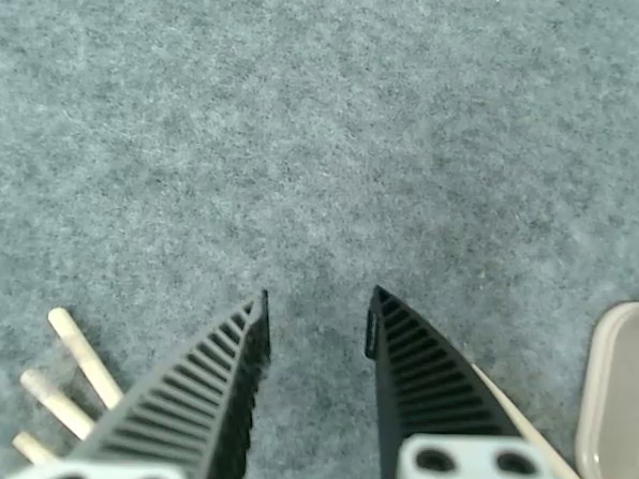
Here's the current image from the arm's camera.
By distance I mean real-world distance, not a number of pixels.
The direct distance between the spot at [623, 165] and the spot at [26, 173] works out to 0.217m.
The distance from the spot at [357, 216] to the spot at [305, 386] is 0.060m.
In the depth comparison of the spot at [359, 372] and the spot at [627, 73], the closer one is the spot at [359, 372].
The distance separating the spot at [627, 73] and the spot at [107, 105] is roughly 0.204m.
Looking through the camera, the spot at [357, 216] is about 0.171m away.
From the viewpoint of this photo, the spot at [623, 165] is 0.190m away.
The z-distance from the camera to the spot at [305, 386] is 0.157m.
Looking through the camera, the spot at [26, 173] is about 0.159m away.
